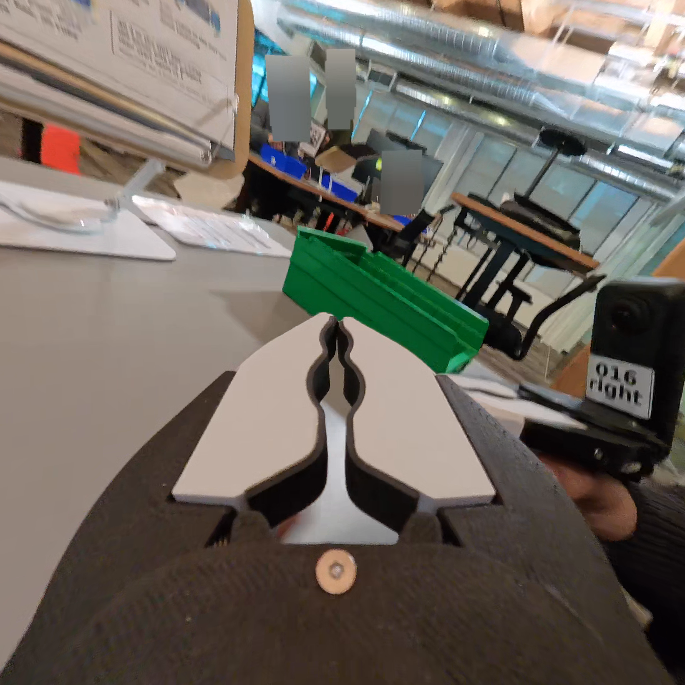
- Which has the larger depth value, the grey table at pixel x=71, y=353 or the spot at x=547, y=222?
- The spot at x=547, y=222
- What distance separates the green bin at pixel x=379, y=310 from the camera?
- About 43.8 cm
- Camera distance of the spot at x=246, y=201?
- About 257.0 cm
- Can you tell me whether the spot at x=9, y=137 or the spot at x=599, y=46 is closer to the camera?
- The spot at x=9, y=137
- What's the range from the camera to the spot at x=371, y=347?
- About 10.6 cm
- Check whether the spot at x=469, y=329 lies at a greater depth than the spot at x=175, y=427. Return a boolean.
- True
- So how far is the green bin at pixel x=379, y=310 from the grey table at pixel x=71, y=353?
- About 31.6 cm
